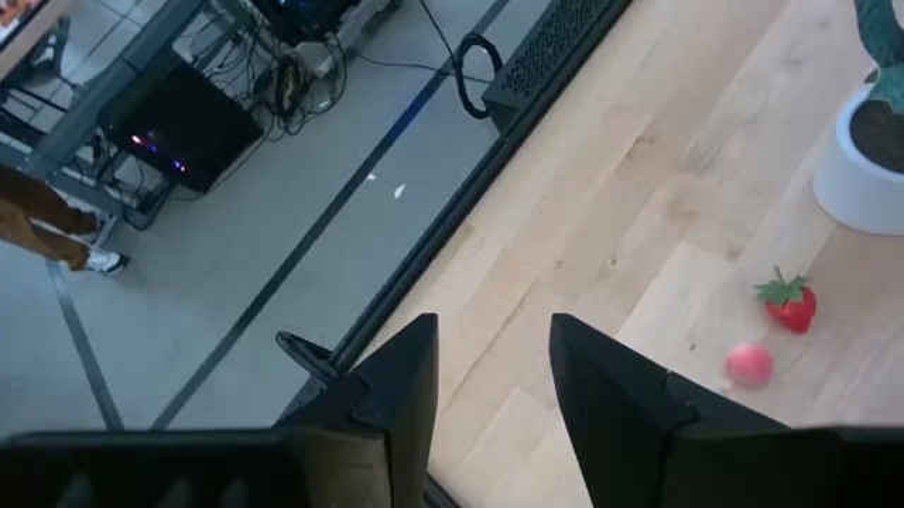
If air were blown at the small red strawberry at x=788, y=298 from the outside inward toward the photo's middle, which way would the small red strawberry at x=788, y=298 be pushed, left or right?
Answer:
Left
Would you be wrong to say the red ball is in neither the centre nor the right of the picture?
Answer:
Yes
